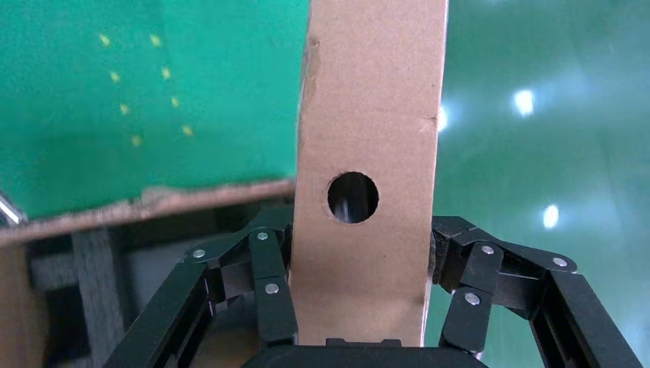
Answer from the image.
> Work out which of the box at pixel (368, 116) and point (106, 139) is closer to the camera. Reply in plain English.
It looks like the box at pixel (368, 116) is nearer.
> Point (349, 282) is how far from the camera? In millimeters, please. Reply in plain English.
Roughly 114 mm from the viewpoint.
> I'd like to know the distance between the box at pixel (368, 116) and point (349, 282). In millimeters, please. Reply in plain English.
About 57 mm.
